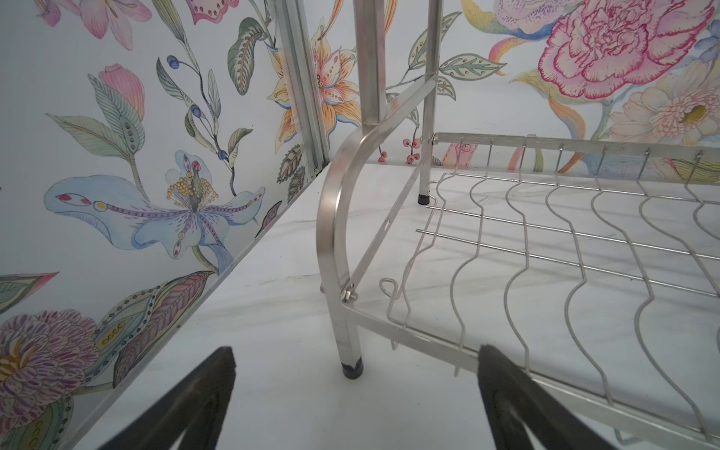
- Is the dish rack seen at 601,252 within a radius of 41 centimeters around the gripper fingertips?
- Yes.
